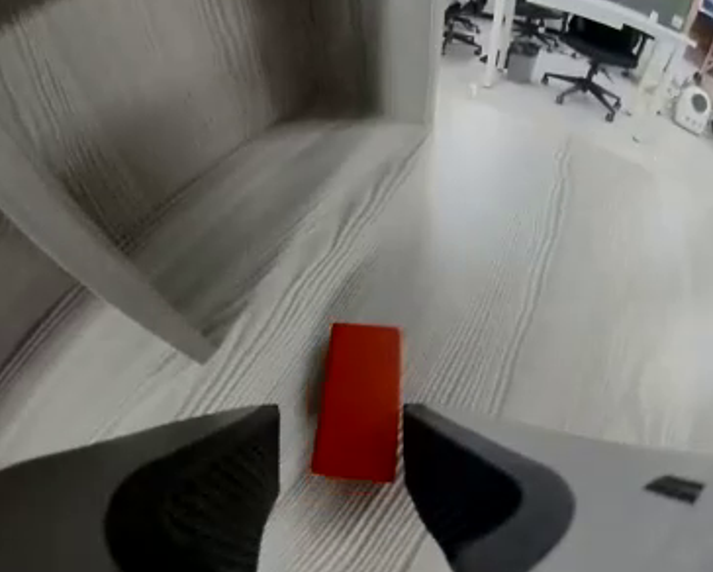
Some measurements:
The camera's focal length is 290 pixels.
How much distance lies between the surface at (394, 102) and the surface at (261, 357), point to point? Tell me briefly.
Answer:
Just about 0.235 m.
Find the red block and give the pixel. Write "NOT_FOUND" for anything that's not in the picture.
Answer:
(361, 394)
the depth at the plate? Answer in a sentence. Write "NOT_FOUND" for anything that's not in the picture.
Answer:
NOT_FOUND
